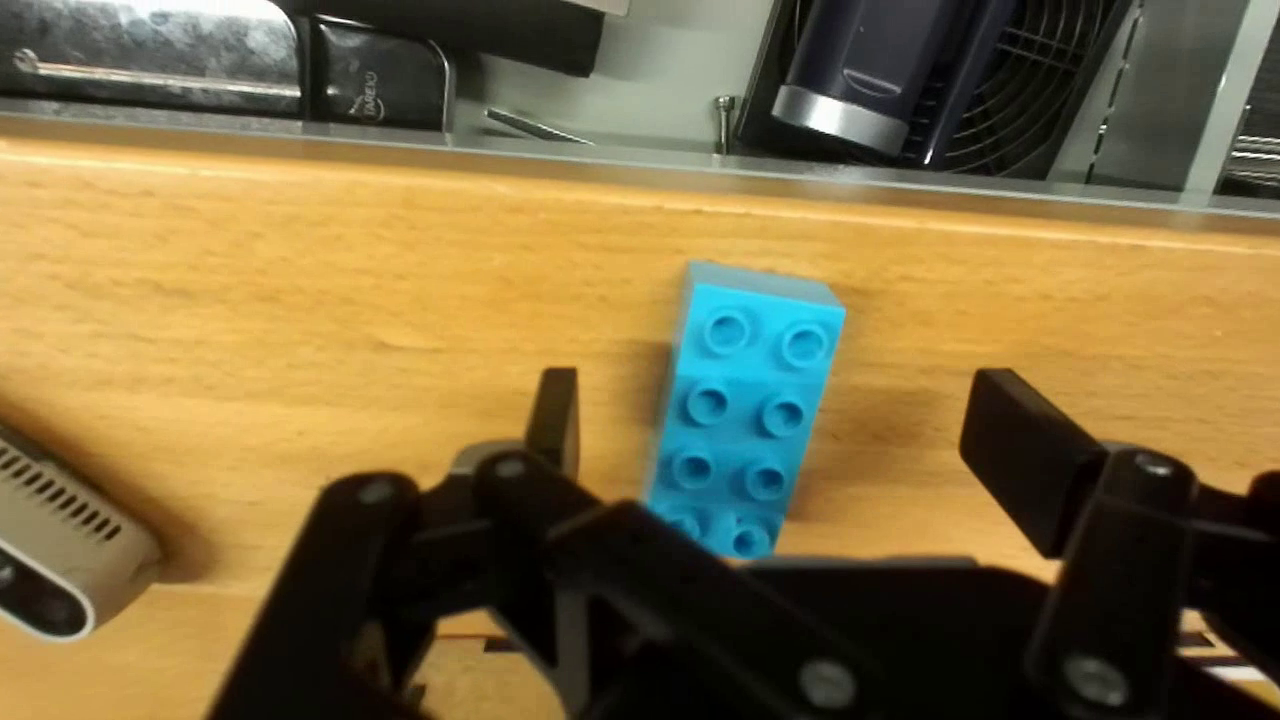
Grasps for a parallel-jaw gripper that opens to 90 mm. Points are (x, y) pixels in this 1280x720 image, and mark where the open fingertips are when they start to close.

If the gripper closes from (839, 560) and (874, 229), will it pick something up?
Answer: No

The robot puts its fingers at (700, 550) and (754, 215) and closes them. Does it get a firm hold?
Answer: Yes

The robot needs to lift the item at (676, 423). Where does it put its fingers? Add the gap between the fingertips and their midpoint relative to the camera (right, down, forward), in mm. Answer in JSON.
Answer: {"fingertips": [[614, 382], [840, 418]], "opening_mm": 54, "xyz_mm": [20, 9, 172]}

